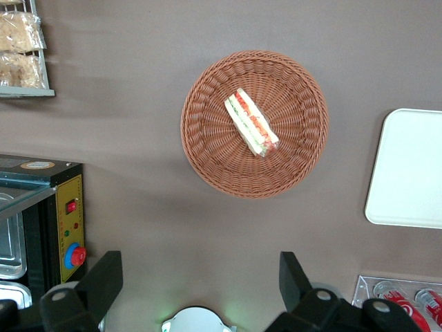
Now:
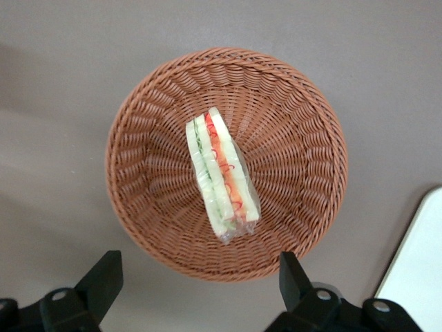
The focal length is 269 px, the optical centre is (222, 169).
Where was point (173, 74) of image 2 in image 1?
[213, 73]
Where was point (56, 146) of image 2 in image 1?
[144, 134]
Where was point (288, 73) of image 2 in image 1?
[279, 58]
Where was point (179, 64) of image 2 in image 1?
[216, 66]
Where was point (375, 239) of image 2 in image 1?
[359, 155]
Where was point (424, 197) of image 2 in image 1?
[385, 120]
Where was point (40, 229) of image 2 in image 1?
[140, 191]
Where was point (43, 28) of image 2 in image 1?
[129, 63]
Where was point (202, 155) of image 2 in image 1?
[239, 116]
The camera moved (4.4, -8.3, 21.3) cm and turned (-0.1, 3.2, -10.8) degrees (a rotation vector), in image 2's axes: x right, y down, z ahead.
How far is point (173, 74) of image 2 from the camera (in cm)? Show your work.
Match in image 1: (213, 73)
Lens distortion: small
With the camera's turn undone = (213, 73) rotated by (0.1, -3.2, 10.8) degrees = (216, 71)
Shift in x = 216 − 173 = 43 px
Pixels from centre = 216 − 222 = -6 px
Depth = (focal length × move right − pixels from centre × move ahead) / shift = (269 × 4.4 − (-6) × 21.3) / 43 = (1183.6 − (-127.8)) / 43 = 1311.4 / 43 = 30.5 cm
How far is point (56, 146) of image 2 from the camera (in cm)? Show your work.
Match in image 1: (144, 134)
Lens distortion: small
With the camera's turn undone = (144, 134) rotated by (0.1, -3.2, 10.8) degrees = (136, 117)
Shift in x = 136 − 56 = 80 px
Pixels from centre = 136 − 222 = -86 px
Depth = (focal length × move right − pixels from centre × move ahead) / shift = (269 × 4.4 − (-86) × 21.3) / 80 = (1183.6 − (-1831.8)) / 80 = 3015.4 / 80 = 37.7 cm
